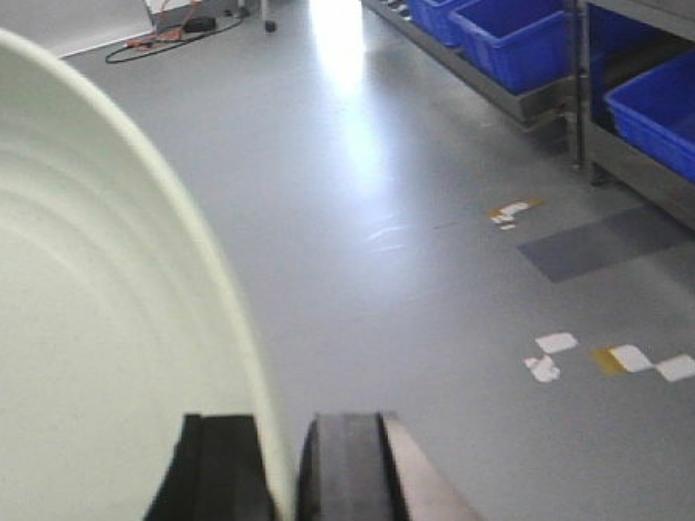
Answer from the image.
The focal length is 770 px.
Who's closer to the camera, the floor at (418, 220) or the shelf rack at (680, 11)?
the shelf rack
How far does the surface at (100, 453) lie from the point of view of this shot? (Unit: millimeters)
around 177 mm
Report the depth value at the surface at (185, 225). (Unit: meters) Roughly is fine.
around 0.12 m
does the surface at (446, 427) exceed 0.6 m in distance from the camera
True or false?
true
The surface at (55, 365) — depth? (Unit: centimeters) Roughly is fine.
around 18 cm
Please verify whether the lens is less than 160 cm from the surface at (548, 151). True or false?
false
